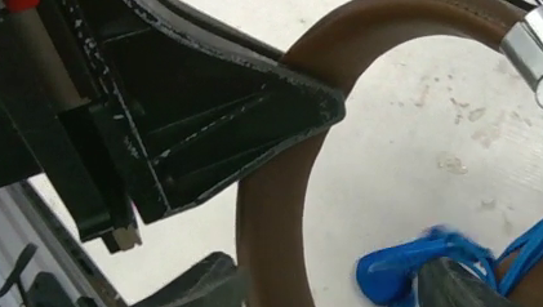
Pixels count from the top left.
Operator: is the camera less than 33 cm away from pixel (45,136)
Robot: yes
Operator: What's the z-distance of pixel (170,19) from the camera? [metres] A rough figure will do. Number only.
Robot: 0.17
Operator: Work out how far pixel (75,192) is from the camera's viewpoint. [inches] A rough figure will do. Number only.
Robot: 7
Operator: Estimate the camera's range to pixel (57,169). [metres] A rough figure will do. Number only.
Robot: 0.17
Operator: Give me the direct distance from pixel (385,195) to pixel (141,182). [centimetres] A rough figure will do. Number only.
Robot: 20
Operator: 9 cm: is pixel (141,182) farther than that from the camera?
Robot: yes
